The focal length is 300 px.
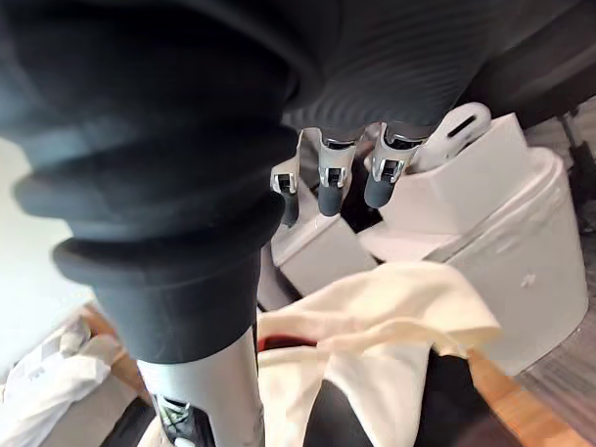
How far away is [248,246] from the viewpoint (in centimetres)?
6.2

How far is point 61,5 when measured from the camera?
0.036 metres

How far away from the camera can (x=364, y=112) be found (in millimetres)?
87

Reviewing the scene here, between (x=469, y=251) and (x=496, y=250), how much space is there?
65 millimetres

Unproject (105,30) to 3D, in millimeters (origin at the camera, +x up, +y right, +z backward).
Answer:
(24, -24, -38)

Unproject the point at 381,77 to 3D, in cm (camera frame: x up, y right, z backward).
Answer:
(3.5, 2.0, -7.2)

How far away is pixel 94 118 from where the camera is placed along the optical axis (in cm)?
4.1

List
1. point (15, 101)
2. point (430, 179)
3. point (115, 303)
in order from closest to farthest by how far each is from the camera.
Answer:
point (15, 101) → point (115, 303) → point (430, 179)

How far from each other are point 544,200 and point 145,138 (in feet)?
2.594

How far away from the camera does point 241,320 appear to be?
0.236 feet

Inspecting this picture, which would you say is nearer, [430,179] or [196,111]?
[196,111]

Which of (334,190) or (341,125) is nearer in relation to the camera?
(341,125)

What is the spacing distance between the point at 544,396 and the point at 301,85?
2.752ft

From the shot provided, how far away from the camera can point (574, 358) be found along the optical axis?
2.033 feet

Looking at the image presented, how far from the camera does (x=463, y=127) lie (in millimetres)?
630

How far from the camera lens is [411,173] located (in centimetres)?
64.5

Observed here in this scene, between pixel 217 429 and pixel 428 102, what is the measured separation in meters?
0.109

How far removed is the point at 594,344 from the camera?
0.614 m

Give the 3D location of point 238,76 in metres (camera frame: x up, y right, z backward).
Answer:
(0.024, -0.010, -0.049)

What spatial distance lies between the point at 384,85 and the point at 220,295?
64mm

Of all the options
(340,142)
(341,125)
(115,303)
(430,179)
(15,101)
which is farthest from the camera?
(430,179)

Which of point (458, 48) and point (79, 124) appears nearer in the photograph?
point (79, 124)

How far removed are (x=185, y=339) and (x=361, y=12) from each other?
74 millimetres
